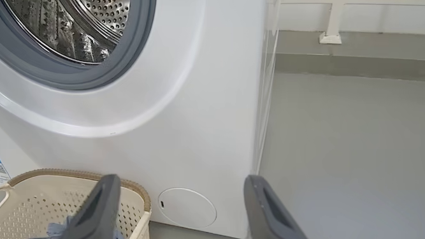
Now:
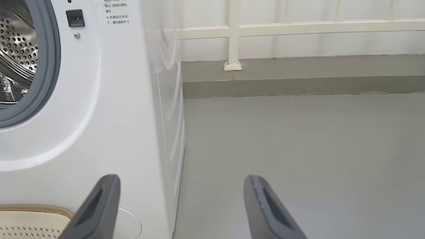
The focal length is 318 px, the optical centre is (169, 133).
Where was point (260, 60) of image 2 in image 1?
[364, 34]
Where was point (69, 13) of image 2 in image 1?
out of view
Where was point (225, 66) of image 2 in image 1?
[322, 38]
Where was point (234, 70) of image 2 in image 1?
[332, 43]
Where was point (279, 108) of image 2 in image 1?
[382, 93]
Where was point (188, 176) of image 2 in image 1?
[270, 162]
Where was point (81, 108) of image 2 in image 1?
[171, 75]
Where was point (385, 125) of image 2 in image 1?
out of view
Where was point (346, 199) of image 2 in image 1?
out of view
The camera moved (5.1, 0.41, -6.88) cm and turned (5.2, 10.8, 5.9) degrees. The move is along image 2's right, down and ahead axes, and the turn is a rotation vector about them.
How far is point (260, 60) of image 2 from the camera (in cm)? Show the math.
In image 1: (364, 34)
Lens distortion: small
Corrected for the turn = (364, 34) rotated by (-5.2, -10.8, -5.9) degrees = (278, 57)
Disparity in x = 278 - 260 = 18 px
Pixels from centre = 278 - 169 = 109 px
Depth = (focal length × move right - pixels from centre × move ahead) / disparity = (318 × 5.1 - 109 × (-6.88)) / 18 = (1621.8 - (-749.92)) / 18 = 2371.72 / 18 = 131.8 cm
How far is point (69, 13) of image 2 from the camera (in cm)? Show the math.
In image 1: out of view, so can't triangulate
Estimated depth ≈ 39.8 cm
